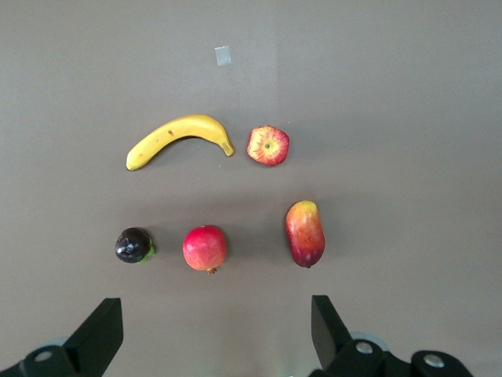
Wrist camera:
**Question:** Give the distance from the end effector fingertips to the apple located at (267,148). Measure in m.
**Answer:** about 0.375 m

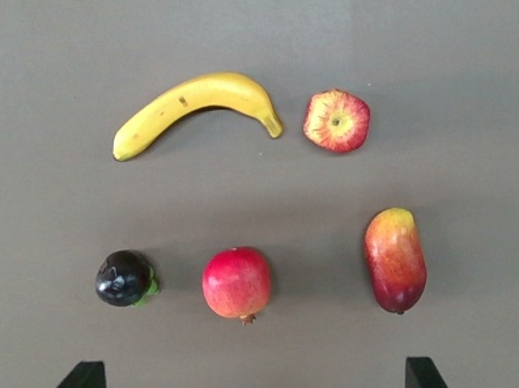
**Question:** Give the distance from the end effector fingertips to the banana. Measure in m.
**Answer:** about 0.407 m

